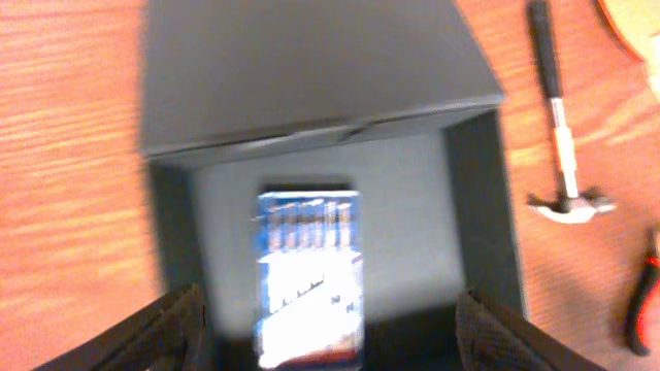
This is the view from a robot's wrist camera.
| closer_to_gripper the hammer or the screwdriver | The hammer |
